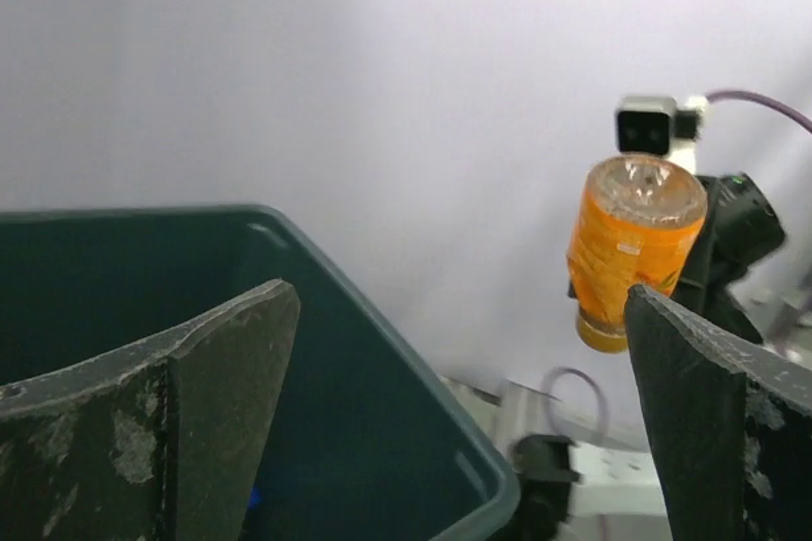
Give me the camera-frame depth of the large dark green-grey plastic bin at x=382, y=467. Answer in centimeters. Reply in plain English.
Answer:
36.3 cm or so.
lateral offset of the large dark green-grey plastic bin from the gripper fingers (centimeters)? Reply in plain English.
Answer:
It's 5.7 cm left.
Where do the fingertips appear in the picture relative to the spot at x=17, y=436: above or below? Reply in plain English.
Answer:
The fingertips appear above the spot at x=17, y=436 in the picture.
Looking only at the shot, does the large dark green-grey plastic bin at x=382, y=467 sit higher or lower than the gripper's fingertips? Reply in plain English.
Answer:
The large dark green-grey plastic bin at x=382, y=467 is lower in the shot.
